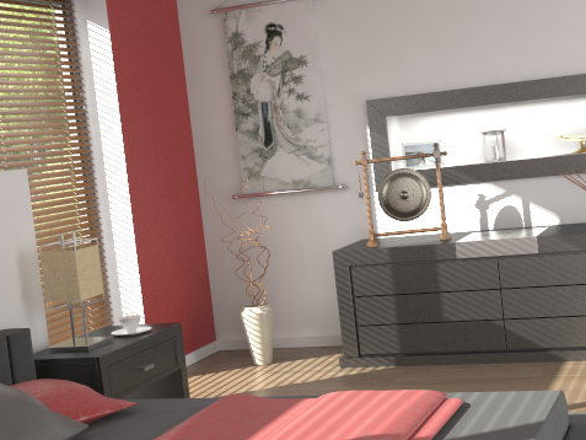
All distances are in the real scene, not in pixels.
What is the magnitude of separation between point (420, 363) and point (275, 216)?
1.34 m

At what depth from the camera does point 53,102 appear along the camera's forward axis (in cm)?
549

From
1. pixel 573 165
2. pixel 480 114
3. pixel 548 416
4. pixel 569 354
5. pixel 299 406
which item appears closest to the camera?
pixel 548 416

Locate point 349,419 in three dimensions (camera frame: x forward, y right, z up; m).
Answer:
(3.21, 0.17, -0.59)

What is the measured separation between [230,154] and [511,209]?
5.49ft

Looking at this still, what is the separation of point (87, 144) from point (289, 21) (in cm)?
134

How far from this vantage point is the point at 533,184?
574 cm

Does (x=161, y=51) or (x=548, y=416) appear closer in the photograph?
(x=548, y=416)

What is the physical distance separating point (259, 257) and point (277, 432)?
323cm

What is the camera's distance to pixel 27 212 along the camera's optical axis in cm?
474

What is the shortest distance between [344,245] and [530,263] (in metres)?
1.27

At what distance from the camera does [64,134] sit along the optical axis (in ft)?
18.5

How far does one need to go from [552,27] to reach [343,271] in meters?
1.67

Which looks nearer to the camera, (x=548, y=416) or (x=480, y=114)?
(x=548, y=416)

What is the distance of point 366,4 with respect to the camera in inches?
235

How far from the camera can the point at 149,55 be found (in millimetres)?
6044

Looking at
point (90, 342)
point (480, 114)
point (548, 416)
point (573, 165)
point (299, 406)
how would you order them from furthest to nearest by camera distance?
point (480, 114) > point (573, 165) > point (90, 342) > point (299, 406) > point (548, 416)

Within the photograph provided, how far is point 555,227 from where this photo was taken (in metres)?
5.51

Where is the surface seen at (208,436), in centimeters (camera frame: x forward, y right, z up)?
(328, -25, -65)

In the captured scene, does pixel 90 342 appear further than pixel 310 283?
No

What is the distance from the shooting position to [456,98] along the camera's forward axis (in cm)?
583

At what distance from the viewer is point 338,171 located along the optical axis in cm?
614

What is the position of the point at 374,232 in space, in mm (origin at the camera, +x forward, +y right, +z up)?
(5683, 424, -67)
